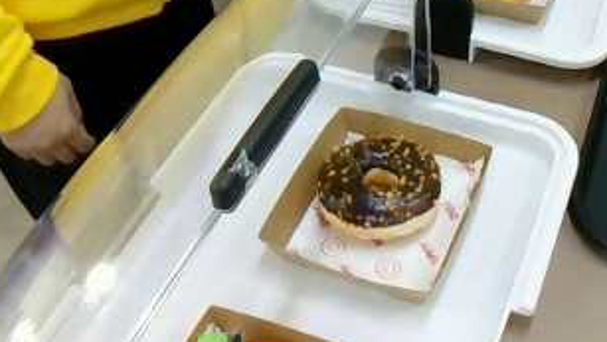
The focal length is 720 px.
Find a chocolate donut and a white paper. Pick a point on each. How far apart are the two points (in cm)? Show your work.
Chocolate donut: at (376, 182), depth ≈ 52.9 cm
White paper: at (408, 265), depth ≈ 50.4 cm
Gap in the image plane ≈ 6.2 cm
Depth gap = 52.9 - 50.4 = 2.5 cm
Distance = sqrt(gap in the image plane^2 + depth gap^2) = sqrt(6.2^2 + 2.5^2) = 6.7 cm
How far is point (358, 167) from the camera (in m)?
0.54
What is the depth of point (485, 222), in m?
0.53
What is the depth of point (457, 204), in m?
0.54
